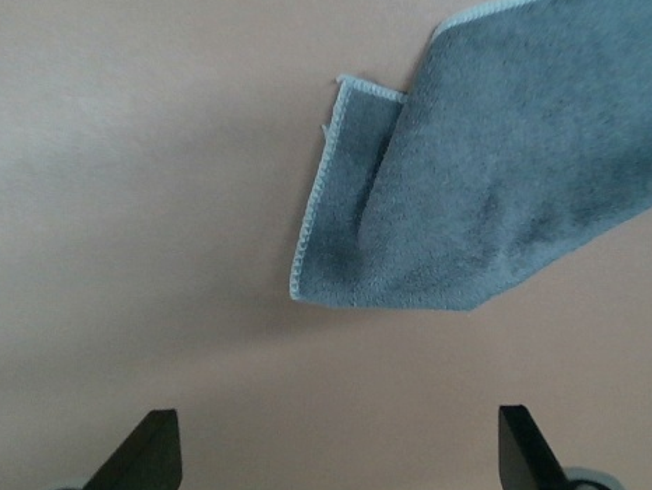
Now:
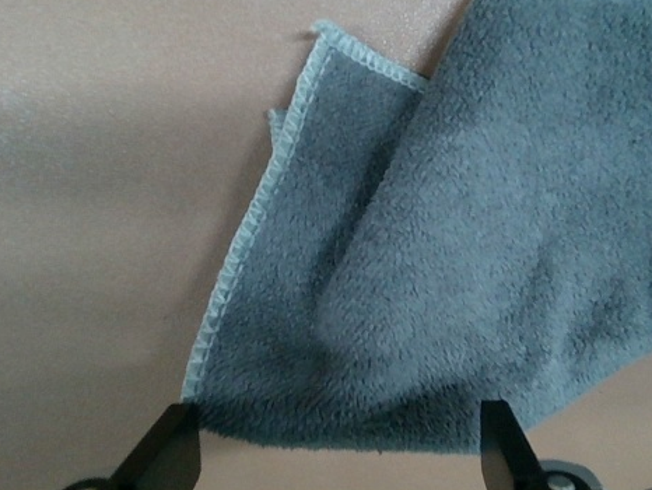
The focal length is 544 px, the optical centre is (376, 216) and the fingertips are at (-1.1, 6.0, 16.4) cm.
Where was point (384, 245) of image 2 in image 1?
[385, 194]
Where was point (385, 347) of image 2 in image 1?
[391, 248]
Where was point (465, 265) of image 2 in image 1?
[436, 201]
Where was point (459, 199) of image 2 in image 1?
[426, 164]
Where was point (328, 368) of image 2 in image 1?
[363, 262]
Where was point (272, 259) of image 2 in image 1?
[331, 208]
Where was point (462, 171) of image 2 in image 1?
[425, 149]
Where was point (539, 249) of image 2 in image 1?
[489, 189]
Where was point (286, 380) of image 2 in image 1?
[343, 271]
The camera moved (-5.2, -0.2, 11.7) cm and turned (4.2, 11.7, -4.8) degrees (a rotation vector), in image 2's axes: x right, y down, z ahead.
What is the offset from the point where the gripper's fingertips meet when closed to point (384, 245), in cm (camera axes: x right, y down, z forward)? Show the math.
Same point in image 1: (385, 194)
Lens distortion: small
With the camera's turn undone = (385, 194) rotated by (-4.2, -11.7, 4.8) degrees = (273, 230)
Parallax in x = 273 − 384 = -111 px
Pixels from centre = 273 − 376 = -103 px
Depth = (focal length × move right − pixels from centre × move ahead) / parallax = (544 × (-5.2) − (-103) × 11.7) / (-111) = (-2828.8 − (-1205.1)) / (-111) = -1623.7 / (-111) = 14.6 cm
Right of the camera = (x − centre x) × depth / focal length = (384 − 376) × 14.6 / 544 = 0.2 cm
Down from the camera = (y − centre y) × depth / focal length = (245 − 216) × 14.6 / 544 = 0.8 cm
Offset = (right, down, depth) − fingertips = (0.2, 0.8, 14.6) − (-1.1, 6.0, 16.4) = (1.3, -5.2, -1.8) cm
If I closed now, would that point be between the fingertips? no
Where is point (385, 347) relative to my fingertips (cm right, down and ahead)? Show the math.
Same point in image 1: (391, 248)
Lens distortion: small
With the camera's turn undone = (391, 248) rotated by (-4.2, -11.7, 4.8) degrees = (274, 286)
Parallax in x = 274 − 385 = -111 px
Pixels from centre = 274 − 376 = -102 px
Depth = (focal length × move right − pixels from centre × move ahead) / parallax = (544 × (-5.2) − (-102) × 11.7) / (-111) = (-2828.8 − (-1193.4)) / (-111) = -1635.4 / (-111) = 14.7 cm
Right of the camera = (x − centre x) × depth / focal length = (385 − 376) × 14.7 / 544 = 0.2 cm
Down from the camera = (y − centre y) × depth / focal length = (347 − 216) × 14.7 / 544 = 3.5 cm
Offset = (right, down, depth) − fingertips = (0.2, 3.5, 14.7) − (-1.1, 6.0, 16.4) = (1.3, -2.5, -1.7) cm
If I closed now, would that point be between the fingertips? no
